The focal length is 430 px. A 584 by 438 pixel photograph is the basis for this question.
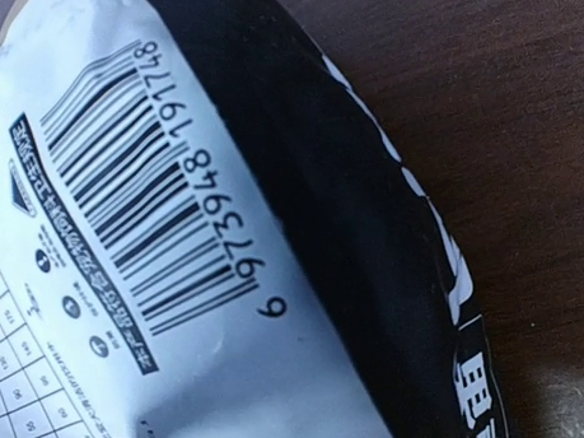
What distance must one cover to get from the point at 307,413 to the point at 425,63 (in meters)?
0.129

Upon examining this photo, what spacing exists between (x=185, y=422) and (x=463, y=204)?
4.53 inches

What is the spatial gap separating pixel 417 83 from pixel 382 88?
14 millimetres

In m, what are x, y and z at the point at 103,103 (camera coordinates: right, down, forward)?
(-0.041, -0.026, 0.087)

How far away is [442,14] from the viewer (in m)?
0.144

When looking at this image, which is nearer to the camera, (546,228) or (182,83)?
(182,83)

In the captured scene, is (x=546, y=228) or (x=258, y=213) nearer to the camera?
(x=258, y=213)

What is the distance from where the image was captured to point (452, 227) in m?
0.148

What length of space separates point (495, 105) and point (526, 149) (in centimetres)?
1.9

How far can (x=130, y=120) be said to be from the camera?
3.35 inches

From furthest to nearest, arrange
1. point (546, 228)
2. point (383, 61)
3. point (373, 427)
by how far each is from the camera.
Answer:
point (383, 61), point (546, 228), point (373, 427)

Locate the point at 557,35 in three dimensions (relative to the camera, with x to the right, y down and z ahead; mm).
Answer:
(94, -65, 123)

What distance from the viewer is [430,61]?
148 mm

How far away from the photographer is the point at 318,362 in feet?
0.254

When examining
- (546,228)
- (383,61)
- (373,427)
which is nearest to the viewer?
(373,427)

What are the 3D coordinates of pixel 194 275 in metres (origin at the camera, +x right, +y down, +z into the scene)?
(-0.019, 0.011, 0.083)

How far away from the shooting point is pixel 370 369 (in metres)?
0.076

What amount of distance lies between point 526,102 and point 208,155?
114mm

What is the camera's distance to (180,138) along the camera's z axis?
3.27 inches

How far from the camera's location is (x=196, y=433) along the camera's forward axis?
8.3 cm

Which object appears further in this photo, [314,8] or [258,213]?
[314,8]

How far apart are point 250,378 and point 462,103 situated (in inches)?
4.69

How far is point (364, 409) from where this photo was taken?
0.075m
